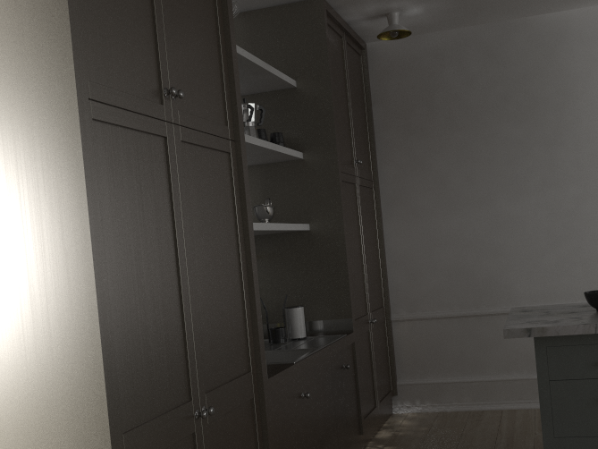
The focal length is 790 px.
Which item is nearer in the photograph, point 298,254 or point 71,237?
point 71,237

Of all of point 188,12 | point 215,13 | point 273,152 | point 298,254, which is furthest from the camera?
point 298,254

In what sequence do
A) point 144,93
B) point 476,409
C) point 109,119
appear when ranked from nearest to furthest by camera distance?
point 109,119, point 144,93, point 476,409

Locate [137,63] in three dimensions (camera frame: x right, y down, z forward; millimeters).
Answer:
(-432, -428, 2158)

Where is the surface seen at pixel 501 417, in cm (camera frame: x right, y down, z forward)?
(120, 114, 461)

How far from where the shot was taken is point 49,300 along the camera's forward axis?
1821 millimetres

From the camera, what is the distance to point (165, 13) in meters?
2.34

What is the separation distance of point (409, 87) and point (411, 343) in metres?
1.62

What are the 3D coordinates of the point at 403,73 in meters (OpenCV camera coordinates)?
(0.66, -0.95, 5.05)

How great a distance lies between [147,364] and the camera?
6.67 feet

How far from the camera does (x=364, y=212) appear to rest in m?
4.72

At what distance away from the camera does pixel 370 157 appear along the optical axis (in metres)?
5.02

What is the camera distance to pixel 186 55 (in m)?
2.47

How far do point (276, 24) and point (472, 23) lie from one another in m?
1.37

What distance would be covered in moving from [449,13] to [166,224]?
2.96 meters

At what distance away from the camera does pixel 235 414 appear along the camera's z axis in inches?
100

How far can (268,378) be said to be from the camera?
9.14 feet

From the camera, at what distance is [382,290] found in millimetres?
4986

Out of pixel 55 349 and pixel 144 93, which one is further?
pixel 144 93

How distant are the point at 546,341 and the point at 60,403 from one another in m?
1.91

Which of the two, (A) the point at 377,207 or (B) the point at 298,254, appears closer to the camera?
(B) the point at 298,254

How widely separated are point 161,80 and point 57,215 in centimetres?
62

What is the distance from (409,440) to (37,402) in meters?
2.84
